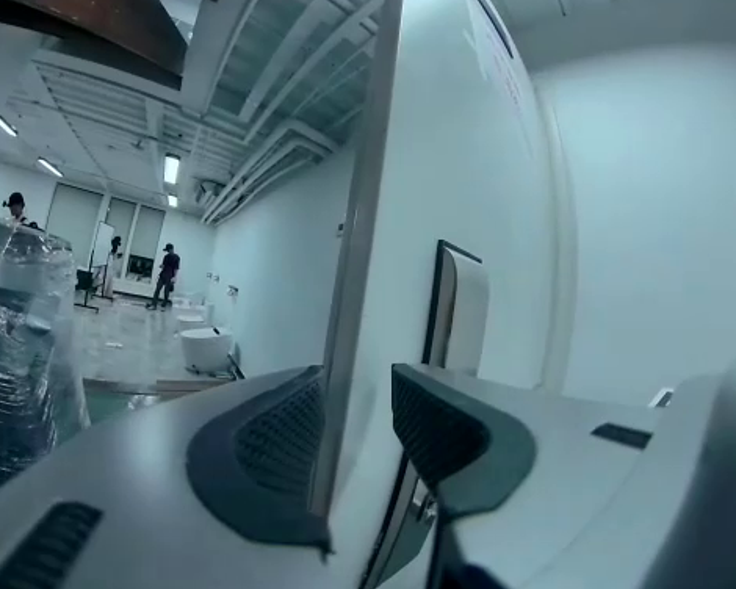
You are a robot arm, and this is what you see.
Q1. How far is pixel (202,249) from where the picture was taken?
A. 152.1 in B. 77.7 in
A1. A. 152.1 in

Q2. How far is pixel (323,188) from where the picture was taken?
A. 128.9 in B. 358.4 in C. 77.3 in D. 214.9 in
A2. C. 77.3 in

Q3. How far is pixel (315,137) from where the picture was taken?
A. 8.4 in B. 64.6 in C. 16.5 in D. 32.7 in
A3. B. 64.6 in

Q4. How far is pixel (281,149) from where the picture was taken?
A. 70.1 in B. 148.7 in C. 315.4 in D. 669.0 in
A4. A. 70.1 in

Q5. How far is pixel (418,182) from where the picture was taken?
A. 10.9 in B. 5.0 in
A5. B. 5.0 in

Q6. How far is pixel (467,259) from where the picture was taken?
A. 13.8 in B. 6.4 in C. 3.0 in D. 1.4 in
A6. B. 6.4 in

